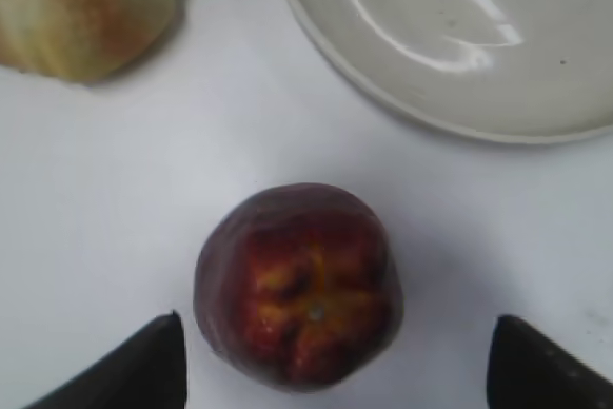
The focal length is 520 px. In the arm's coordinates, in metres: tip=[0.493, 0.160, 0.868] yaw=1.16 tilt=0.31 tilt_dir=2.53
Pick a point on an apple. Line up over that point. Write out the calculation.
Apple: at (297, 285)
Going straight down, the gripper lands at: (330, 336)
Offset right in the image ≈ -0.008 m
Offset up in the image ≈ 0.013 m
Image right, in the arm's axes = (cos(yaw), sin(yaw)) = (cos(1.16), sin(1.16)) = (0.399, 0.917)
Image up, in the arm's axes = (-sin(yaw), cos(yaw)) = (-0.917, 0.399)
Move = offset right × image right + offset up × image up = -0.008 × (0.399, 0.917) + 0.013 × (-0.917, 0.399) = (-0.015, -0.002) m
New position = tip + move = (0.493, 0.160) + (-0.015, -0.002) = (0.478, 0.158) m
Length of the move = √((-0.015)² + (-0.002)²) = 0.015 m
Lined up already (within 0.02 m)? 0.015 < 0.02, so yes
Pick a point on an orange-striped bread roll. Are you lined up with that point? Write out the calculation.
Orange-striped bread roll: at (82, 26)
Going straight down, the gripper lands at: (330, 336)
Offset right in the image ≈ -0.075 m
Offset up in the image ≈ 0.087 m
Image right, in the arm's axes = (cos(yaw), sin(yaw)) = (cos(1.16), sin(1.16)) = (0.399, 0.917)
Image up, in the arm's axes = (-sin(yaw), cos(yaw)) = (-0.917, 0.399)
Move = offset right × image right + offset up × image up = -0.075 × (0.399, 0.917) + 0.087 × (-0.917, 0.399) = (-0.110, -0.034) m
New position = tip + move = (0.493, 0.160) + (-0.110, -0.034) = (0.383, 0.126) m
Length of the move = √((-0.110)² + (-0.034)²) = 0.115 m
Lined up (within 0.02 m)? 0.115 ≥ 0.02, so no
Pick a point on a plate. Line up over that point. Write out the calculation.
Plate: at (494, 116)
Going straight down, the gripper lands at: (330, 336)
Offset right in the image ≈ 0.068 m
Offset up in the image ≈ 0.065 m
Image right, in the arm's axes = (cos(yaw), sin(yaw)) = (cos(1.16), sin(1.16)) = (0.399, 0.917)
Image up, in the arm's axes = (-sin(yaw), cos(yaw)) = (-0.917, 0.399)
Move = offset right × image right + offset up × image up = 0.068 × (0.399, 0.917) + 0.065 × (-0.917, 0.399) = (-0.032, 0.088) m
New position = tip + move = (0.493, 0.160) + (-0.032, 0.088) = (0.461, 0.248) m
Length of the move = √((-0.032)² + 0.088²) = 0.094 m
Lined up already (within 0.02 m)? 0.094 ≥ 0.02, so no
